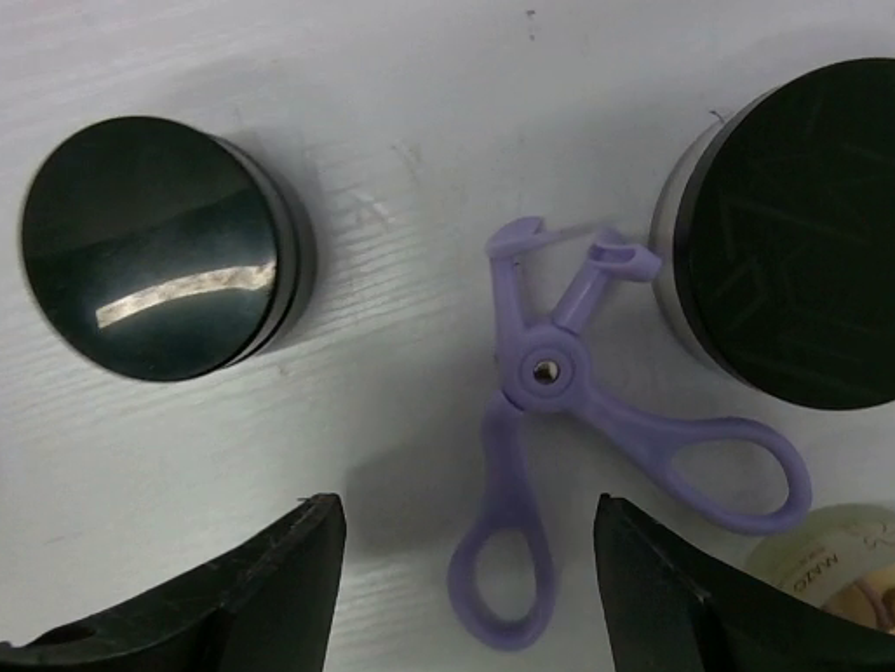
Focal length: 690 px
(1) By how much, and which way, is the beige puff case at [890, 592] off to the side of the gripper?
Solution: That's 8.2 cm to the right.
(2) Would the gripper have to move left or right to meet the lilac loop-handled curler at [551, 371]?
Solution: Should be right.
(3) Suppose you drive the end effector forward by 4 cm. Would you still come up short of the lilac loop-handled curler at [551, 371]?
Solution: No.
